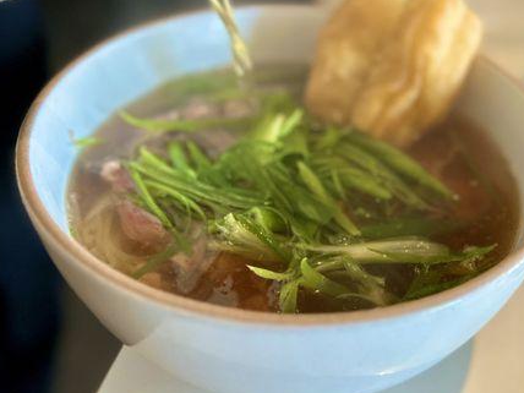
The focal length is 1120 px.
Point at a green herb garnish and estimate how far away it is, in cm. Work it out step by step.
Location: (301, 205)
Edges: (132, 160), (489, 252)
Span in pixels = √((489 - 132)² + (252 - 160)²) = 369 px
Real span ≈ 14.1 cm
Distance = focal length · real span / span in pixels = 1120 · 14.1 / 369 = 42.8 cm
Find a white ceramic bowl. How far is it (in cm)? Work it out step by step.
Location: (257, 334)
Edges: (17, 163), (522, 280)
Span in pixels = √((522 - 17)² + (280 - 163)²) = 518 px
Real span ≈ 16.5 cm
Distance = focal length · real span / span in pixels = 1120 · 16.5 / 518 = 35.7 cm
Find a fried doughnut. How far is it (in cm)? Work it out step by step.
Location: (398, 67)
Edges: (325, 119), (473, 14)
Span in pixels = √((473 - 325)² + (119 - 14)²) = 181 px
Real span ≈ 7.7 cm
Distance = focal length · real span / span in pixels = 1120 · 7.7 / 181 = 47.6 cm
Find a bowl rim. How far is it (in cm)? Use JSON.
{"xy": [269, 317], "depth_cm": 33.1}
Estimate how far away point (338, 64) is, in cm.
49.3
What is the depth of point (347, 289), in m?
0.384
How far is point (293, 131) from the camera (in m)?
0.476
